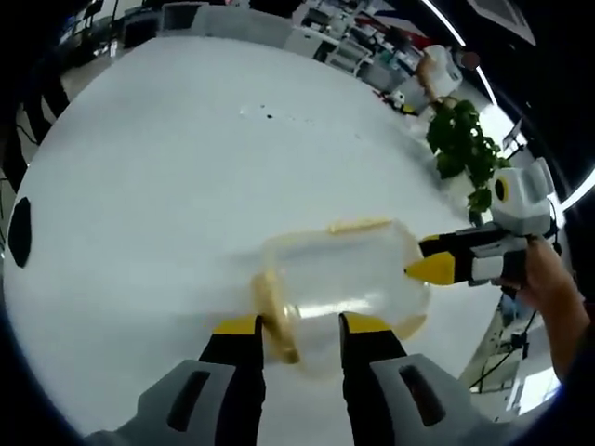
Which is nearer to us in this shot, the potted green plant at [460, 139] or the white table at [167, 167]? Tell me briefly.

I'd say the white table.

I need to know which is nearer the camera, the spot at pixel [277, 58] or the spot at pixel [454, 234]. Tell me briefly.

The closer one is the spot at pixel [454, 234].

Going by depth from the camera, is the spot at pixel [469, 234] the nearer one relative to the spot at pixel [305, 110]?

yes

